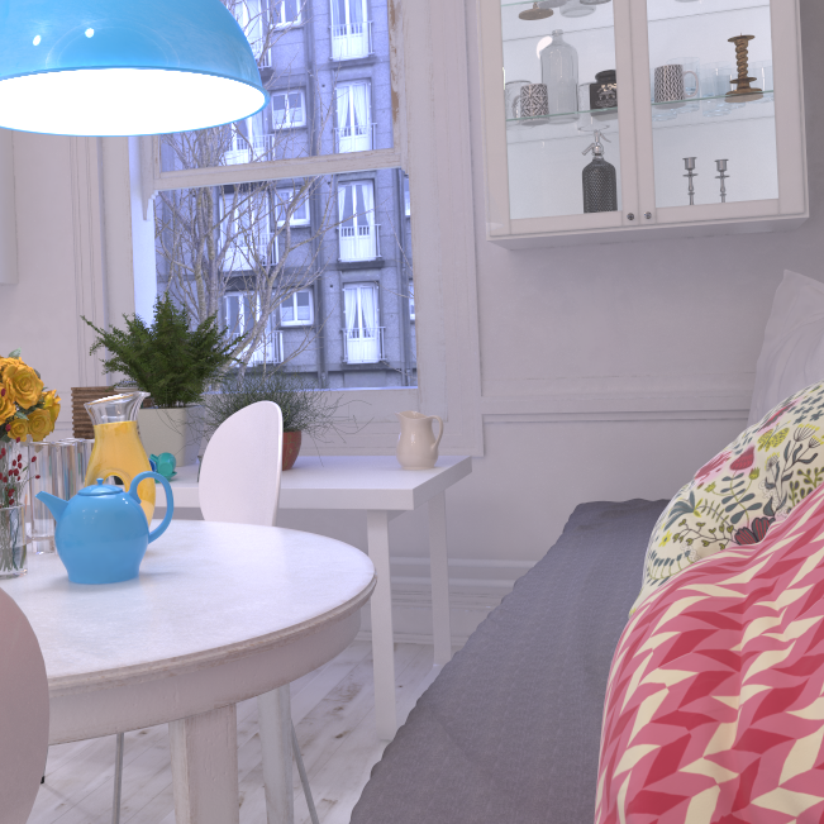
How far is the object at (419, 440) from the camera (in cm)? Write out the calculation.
Edges: (418, 411), (418, 469)
Actual size ≈ 15.7 cm
Size in the image = 469 - 411 = 58 px
Focal length ≈ 1120 px
Depth = focal length * actual size / size in the image = 1120 * 15.7 / 58 = 303.2 cm
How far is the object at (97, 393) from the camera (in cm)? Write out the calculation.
Edges: (71, 408), (152, 405)
Actual size ≈ 26.4 cm
Size in the image = sqrt((152 - 71)^2 + (408 - 405)^2) = 81 px
Depth = focal length * actual size / size in the image = 1120 * 26.4 / 81 = 365.0 cm
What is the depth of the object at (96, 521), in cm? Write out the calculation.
Edges: (55, 539), (172, 516)
Actual size ≈ 17.8 cm
Size in the image = sqrt((172 - 55)^2 + (539 - 516)^2) = 119 px
Depth = focal length * actual size / size in the image = 1120 * 17.8 / 119 = 167.5 cm
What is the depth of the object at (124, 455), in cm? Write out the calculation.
Edges: (135, 390), (147, 521)
Actual size ≈ 21.8 cm
Size in the image = sqrt((147 - 135)^2 + (521 - 390)^2) = 132 px
Depth = focal length * actual size / size in the image = 1120 * 21.8 / 132 = 185.0 cm
